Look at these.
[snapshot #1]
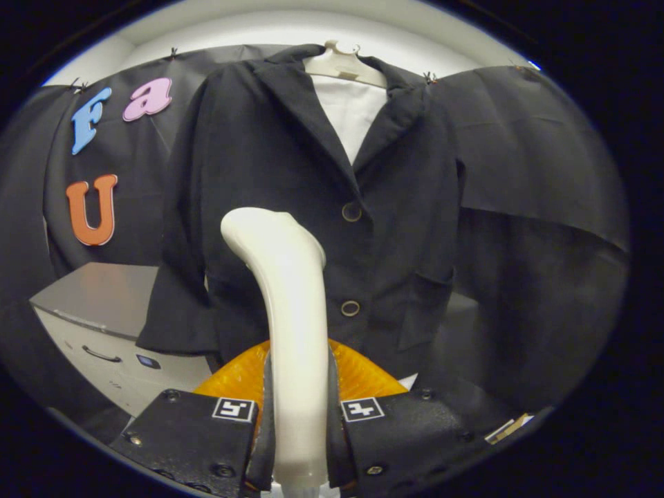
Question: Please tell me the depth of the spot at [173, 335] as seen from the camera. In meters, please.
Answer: 0.196m

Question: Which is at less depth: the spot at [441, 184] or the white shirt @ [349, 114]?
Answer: the white shirt @ [349, 114]

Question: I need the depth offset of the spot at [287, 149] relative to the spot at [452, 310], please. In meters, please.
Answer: -0.600m

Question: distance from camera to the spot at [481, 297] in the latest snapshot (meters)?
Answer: 0.728m

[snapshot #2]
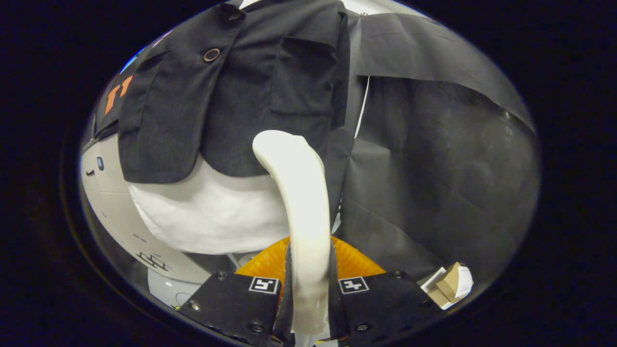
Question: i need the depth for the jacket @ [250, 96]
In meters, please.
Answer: 0.165m

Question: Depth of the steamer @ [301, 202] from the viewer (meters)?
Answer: 0.119m

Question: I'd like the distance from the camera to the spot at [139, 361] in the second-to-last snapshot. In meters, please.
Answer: 0.196m

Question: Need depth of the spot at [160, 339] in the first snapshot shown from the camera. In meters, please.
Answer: 0.184m

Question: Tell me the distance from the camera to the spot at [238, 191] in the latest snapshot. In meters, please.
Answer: 0.213m

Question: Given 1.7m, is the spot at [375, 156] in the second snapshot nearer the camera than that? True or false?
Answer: true

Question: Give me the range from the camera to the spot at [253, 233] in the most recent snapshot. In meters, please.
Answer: 0.235m

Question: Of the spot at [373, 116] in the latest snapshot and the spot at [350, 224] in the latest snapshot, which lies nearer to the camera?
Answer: the spot at [373, 116] in the latest snapshot

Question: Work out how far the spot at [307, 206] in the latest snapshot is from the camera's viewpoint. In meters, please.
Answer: 0.118m

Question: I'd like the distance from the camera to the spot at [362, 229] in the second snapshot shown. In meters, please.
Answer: 0.831m

